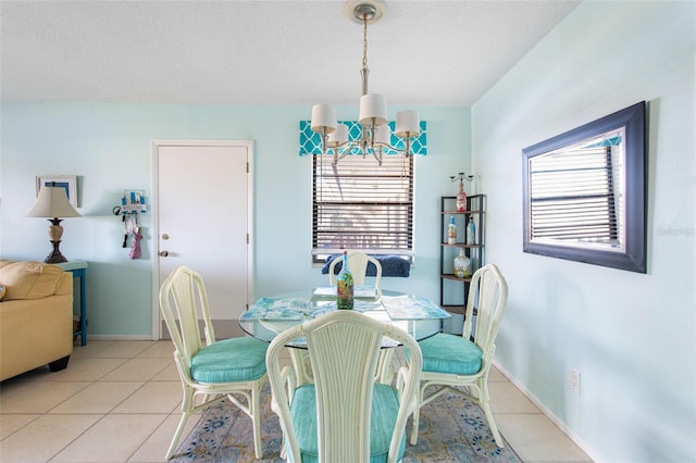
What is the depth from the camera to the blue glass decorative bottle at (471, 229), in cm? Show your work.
Edges: (471, 214), (471, 244)
Physical span across the line of sight ≈ 28.0 cm
Apparent span = 244 - 214 = 30 px
Focal length ≈ 320 px
Distance = focal length * physical span / apparent span = 320 * 28.0 / 30 = 298.7 cm
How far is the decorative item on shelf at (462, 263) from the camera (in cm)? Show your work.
Edges: (462, 248), (462, 278)
Physical span across the line of sight ≈ 27.7 cm
Apparent span = 278 - 248 = 30 px
Distance = focal length * physical span / apparent span = 320 * 27.7 / 30 = 295.5 cm
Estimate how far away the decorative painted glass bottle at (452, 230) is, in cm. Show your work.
Edges: (452, 215), (452, 244)
Physical span across the line of sight ≈ 27.5 cm
Apparent span = 244 - 215 = 29 px
Distance = focal length * physical span / apparent span = 320 * 27.5 / 29 = 303.4 cm
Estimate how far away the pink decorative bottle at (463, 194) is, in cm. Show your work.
Edges: (465, 173), (456, 210)
Physical span across the line of sight ≈ 36.0 cm
Apparent span = sqrt((465 - 456)^2 + (210 - 173)^2) = 38 px
Distance = focal length * physical span / apparent span = 320 * 36.0 / 38 = 303.2 cm
